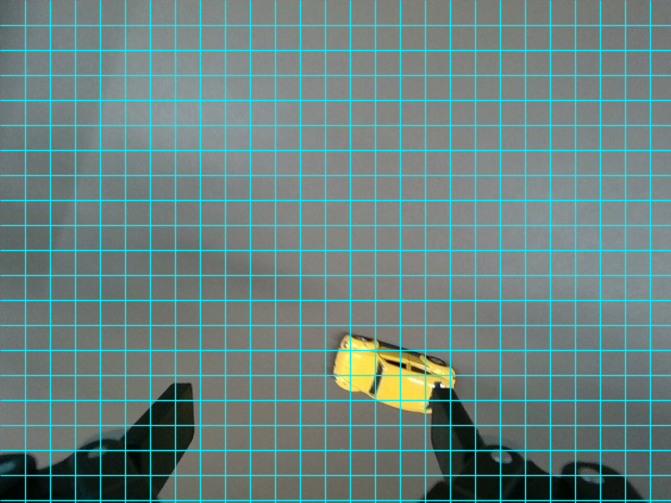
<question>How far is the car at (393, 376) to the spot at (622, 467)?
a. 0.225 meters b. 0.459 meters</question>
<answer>a</answer>
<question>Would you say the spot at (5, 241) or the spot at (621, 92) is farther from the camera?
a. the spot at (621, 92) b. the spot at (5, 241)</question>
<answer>b</answer>
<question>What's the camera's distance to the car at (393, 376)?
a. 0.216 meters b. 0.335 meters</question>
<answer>b</answer>
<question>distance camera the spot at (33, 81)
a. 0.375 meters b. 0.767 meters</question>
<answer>a</answer>
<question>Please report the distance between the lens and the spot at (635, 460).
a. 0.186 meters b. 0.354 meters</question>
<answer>b</answer>
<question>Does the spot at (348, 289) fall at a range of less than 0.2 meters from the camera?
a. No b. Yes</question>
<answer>a</answer>
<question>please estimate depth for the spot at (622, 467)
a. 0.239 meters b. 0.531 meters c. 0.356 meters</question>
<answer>c</answer>
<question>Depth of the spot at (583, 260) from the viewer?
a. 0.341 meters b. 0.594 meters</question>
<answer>a</answer>
